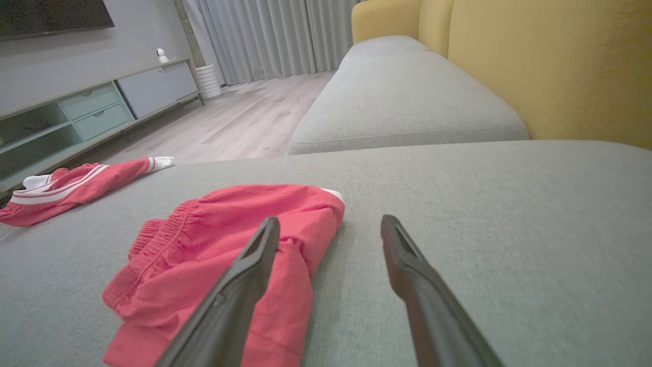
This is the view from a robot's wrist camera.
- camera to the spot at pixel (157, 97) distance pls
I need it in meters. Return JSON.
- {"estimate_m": 2.229}
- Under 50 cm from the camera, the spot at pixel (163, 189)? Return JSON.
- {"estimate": true}
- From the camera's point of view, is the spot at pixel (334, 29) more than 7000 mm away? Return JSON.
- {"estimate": false}
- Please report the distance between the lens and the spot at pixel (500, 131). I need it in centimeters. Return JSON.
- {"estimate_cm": 51.2}
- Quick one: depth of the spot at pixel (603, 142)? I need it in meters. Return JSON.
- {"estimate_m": 0.361}
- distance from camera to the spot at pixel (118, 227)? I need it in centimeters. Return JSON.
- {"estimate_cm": 33.1}
